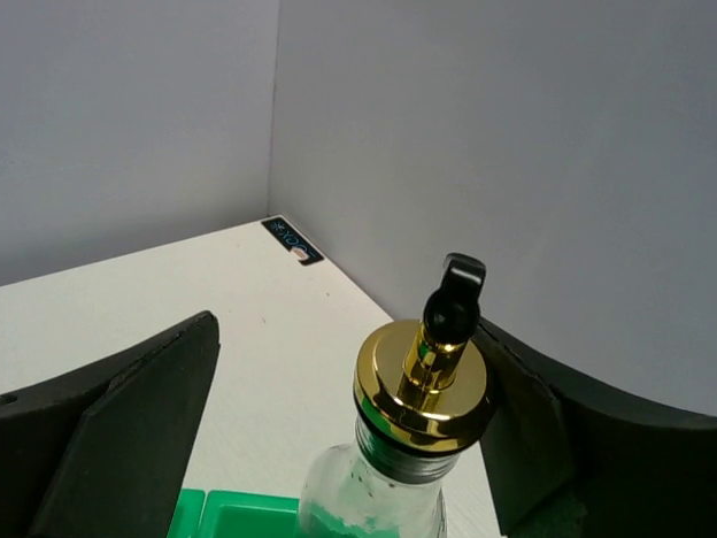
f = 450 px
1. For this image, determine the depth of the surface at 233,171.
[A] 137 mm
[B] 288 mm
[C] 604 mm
[C] 604 mm
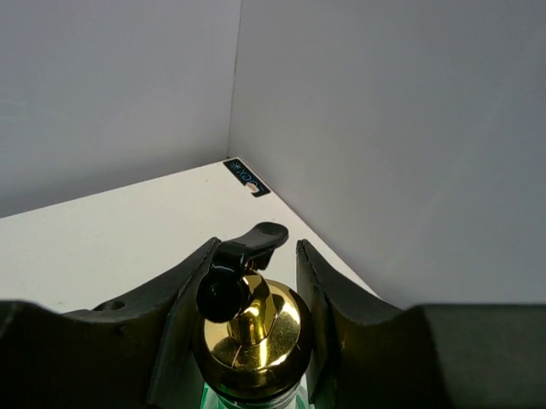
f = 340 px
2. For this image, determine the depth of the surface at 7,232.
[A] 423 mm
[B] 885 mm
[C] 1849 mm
[A] 423 mm
